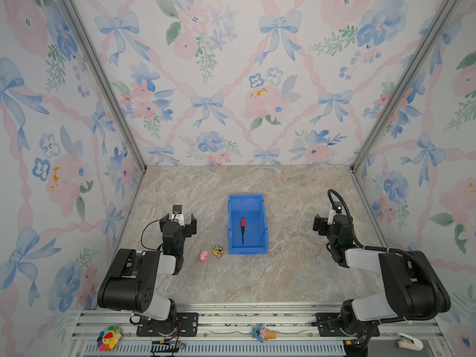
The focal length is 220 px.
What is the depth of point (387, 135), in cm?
101.1
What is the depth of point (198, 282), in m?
0.845
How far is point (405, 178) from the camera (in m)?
0.900
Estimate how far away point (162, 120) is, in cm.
104.6
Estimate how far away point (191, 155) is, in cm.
120.7
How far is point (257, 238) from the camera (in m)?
0.959
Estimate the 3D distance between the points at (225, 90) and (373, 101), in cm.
64.5
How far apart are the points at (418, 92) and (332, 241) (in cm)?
65.4
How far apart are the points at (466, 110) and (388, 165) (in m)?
0.369
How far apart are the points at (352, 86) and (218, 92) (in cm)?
55.9
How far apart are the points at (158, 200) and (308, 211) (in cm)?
72.6
